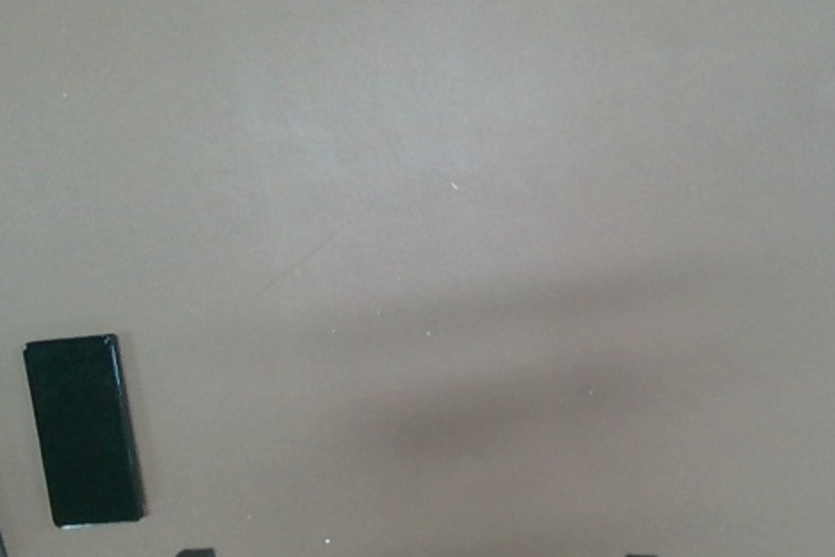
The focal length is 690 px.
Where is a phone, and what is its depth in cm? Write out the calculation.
Pixel: (86, 429)
Edge pixels: (69, 337), (101, 524)
Size in pixels = sqrt((101 - 69)^2 + (524 - 337)^2) = 190 px
Physical size: about 15.9 cm
Depth = focal length * physical size / size in pixels = 690 * 15.9 / 190 = 57.7 cm
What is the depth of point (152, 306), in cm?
54.9
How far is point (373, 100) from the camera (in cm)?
53.2
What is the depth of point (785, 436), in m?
0.589
